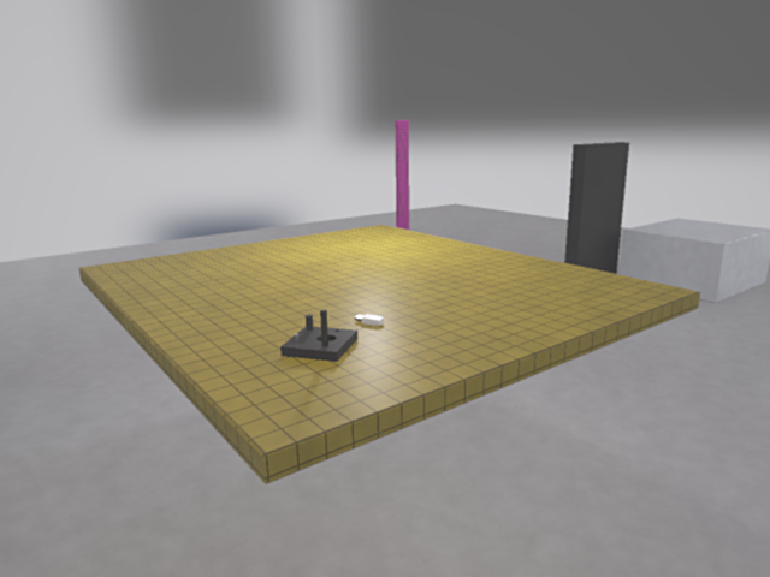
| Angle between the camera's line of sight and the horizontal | 16° |
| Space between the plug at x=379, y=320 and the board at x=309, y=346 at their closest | 5 centimeters |
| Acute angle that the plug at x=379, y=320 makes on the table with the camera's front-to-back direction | 62° |
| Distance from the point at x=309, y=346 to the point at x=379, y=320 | 13 centimeters |
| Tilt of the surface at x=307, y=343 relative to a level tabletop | 1° |
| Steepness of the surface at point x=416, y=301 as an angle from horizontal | 0° |
